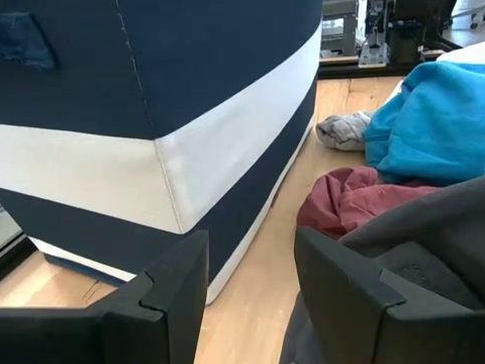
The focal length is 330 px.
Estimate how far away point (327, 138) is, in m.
0.42
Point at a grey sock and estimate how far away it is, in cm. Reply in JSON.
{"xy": [340, 129], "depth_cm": 41.1}
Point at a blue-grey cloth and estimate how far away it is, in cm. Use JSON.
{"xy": [461, 126], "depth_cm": 27.7}
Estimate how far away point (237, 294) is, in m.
0.27
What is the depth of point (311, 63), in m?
0.37
